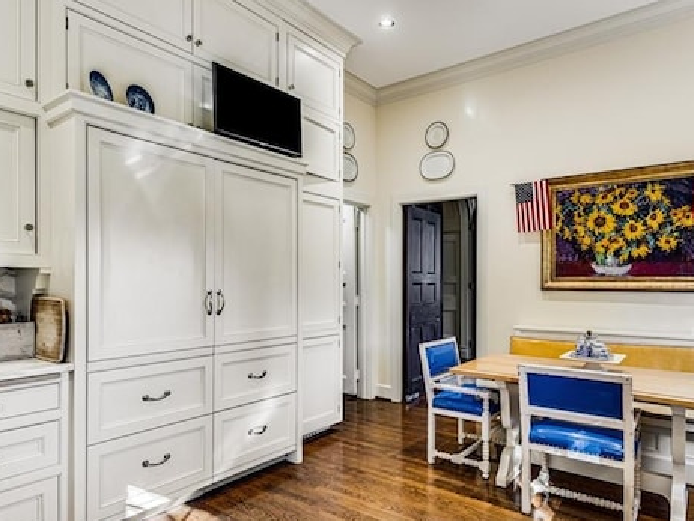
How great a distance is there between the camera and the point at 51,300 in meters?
2.24

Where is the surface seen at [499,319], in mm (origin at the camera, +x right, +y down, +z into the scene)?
(1455, 571, 4285)

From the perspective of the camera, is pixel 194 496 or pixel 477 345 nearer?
pixel 194 496

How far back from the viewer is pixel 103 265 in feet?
7.53

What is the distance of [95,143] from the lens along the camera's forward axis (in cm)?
227

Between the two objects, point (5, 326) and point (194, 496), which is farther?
point (194, 496)

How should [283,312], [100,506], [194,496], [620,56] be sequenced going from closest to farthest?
[100,506] → [194,496] → [283,312] → [620,56]

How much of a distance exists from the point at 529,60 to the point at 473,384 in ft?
9.76

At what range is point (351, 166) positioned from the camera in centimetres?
482

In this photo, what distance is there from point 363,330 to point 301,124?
7.75 feet

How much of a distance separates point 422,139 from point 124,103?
10.1ft

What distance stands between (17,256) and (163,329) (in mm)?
742

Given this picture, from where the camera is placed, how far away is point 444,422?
13.5ft

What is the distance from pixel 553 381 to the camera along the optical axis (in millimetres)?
2302

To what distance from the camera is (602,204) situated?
146 inches

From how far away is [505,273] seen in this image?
4.28m

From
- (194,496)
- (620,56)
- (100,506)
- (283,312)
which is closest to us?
(100,506)

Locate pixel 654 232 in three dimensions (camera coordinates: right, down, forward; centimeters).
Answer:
(239, -21, 347)

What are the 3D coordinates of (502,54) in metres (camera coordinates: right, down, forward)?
(1.45, -1.91, 4.31)

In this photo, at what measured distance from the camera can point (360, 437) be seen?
379cm

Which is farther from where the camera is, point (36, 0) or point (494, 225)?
point (494, 225)

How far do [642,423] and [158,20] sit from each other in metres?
3.93

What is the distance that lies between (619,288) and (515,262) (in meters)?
0.90
